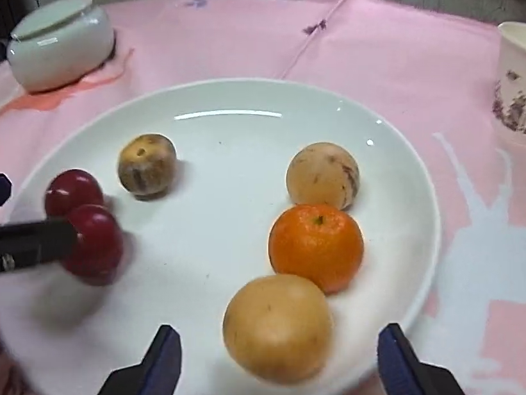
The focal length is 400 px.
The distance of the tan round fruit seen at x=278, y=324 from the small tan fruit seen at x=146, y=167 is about 13.2 cm.
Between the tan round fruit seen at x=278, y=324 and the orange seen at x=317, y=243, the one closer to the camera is the tan round fruit.
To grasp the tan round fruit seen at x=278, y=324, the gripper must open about 4.4 cm.
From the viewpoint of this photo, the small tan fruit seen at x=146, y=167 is 22.3 cm away.
